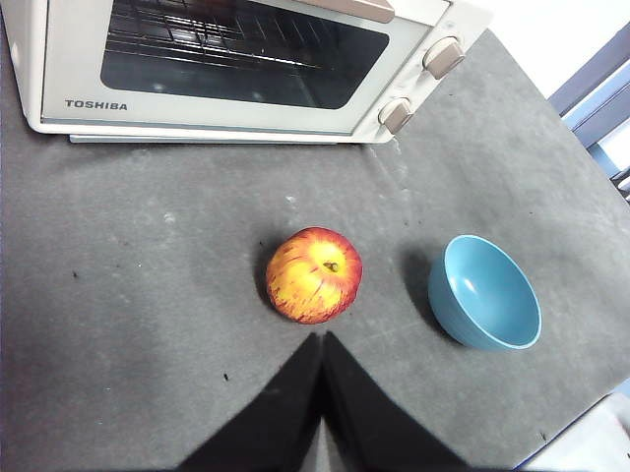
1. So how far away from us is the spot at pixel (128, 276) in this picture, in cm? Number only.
32.3
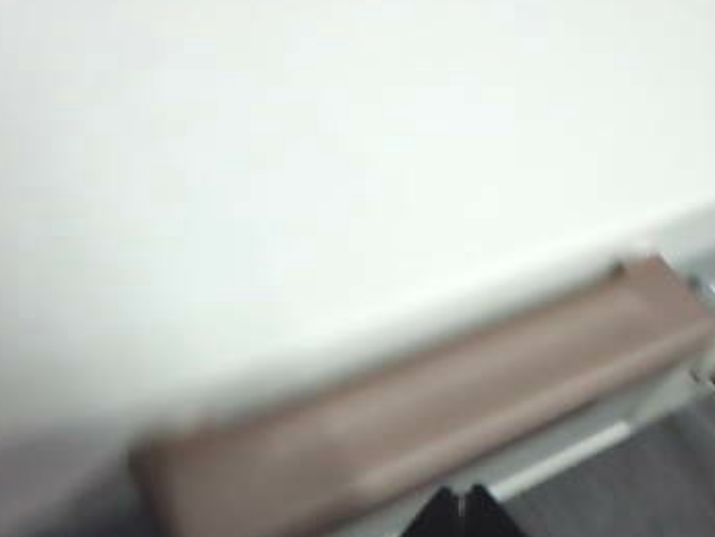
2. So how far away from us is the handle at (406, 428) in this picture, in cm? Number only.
18.4
